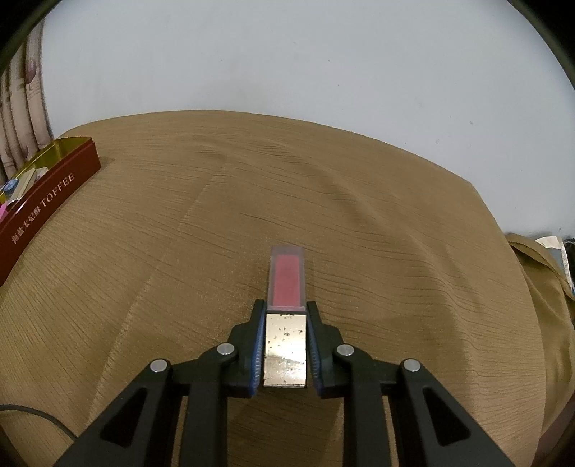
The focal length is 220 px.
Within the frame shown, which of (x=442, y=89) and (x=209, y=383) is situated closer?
(x=209, y=383)

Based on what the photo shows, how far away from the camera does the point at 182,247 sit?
14.9 centimetres

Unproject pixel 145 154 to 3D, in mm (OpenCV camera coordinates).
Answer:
(-196, -125, 243)

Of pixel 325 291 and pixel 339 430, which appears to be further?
pixel 325 291

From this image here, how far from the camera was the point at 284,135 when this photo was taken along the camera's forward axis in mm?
292

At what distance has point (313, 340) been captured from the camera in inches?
3.43

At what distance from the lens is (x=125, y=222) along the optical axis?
0.16m

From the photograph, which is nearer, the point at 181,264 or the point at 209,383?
the point at 209,383

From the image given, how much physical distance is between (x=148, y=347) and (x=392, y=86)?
1.485ft

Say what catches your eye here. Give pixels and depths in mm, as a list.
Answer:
- lipstick-like case (286,280): 116 mm

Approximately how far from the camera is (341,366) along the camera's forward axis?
2.79 inches

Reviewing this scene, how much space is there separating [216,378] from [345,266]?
0.12m

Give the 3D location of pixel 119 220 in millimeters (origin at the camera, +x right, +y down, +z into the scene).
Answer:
(-154, -22, 160)

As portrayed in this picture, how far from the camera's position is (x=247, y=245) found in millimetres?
156

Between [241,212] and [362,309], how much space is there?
0.12 metres

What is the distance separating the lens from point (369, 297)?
136 millimetres

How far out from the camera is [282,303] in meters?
0.11

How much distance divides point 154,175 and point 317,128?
0.848 feet
